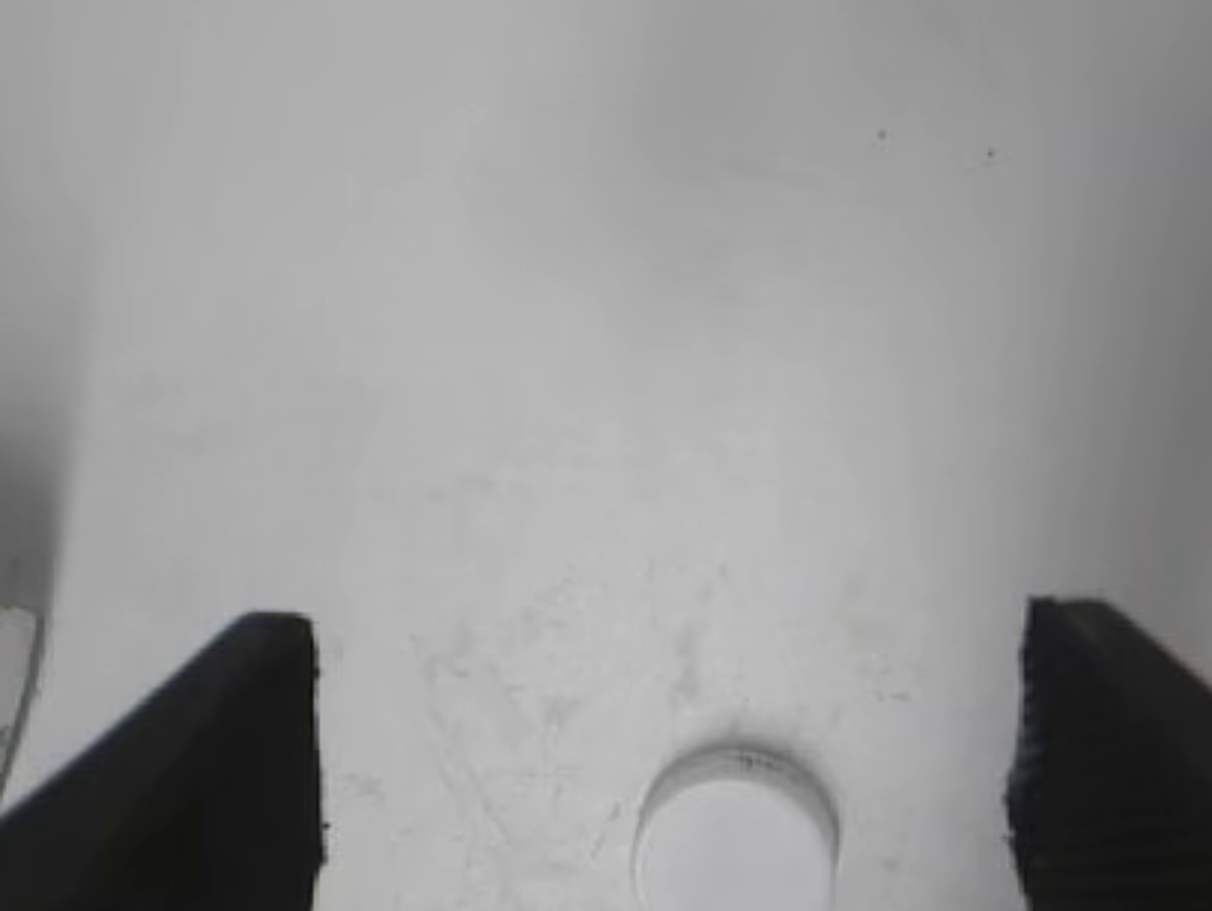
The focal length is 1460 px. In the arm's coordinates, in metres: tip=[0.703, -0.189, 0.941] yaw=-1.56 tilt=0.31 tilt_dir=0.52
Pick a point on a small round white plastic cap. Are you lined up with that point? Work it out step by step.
Small round white plastic cap: pixel (735, 855)
Where the gripper would land: (783, 413)
Gap right in the image ~ -0.008 m
Gap up in the image ~ -0.085 m
Image right, in the arm's axes = (cos(yaw), sin(yaw)) = (cos(-1.56), sin(-1.56)) = (0.011, -1.000)
Image up, in the arm's axes = (-sin(yaw), cos(yaw)) = (1.000, 0.011)
Move = gap right * image right + gap up * image up = -0.008 * (0.011, -1.000) + (-0.085) * (1.000, 0.011) = (-0.085, 0.007) m
Goal = tip + move = (0.703, -0.189) + (-0.085, 0.007) = (0.618, -0.182) m
Length of the move = sqrt((-0.085)**2 + 0.007**2) = 0.085 m
Lined up (within 0.02 m)? 0.085 >= 0.02, so no
